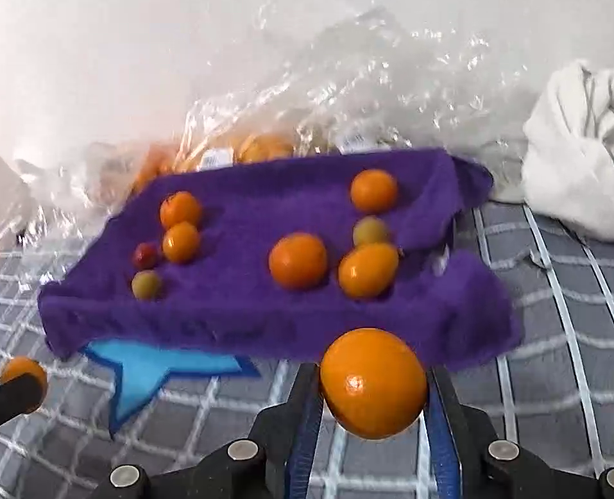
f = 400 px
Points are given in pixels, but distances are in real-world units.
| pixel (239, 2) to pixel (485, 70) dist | 323 mm |
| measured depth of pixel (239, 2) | 446 mm |
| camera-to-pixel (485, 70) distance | 375 mm |
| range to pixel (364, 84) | 424 mm |
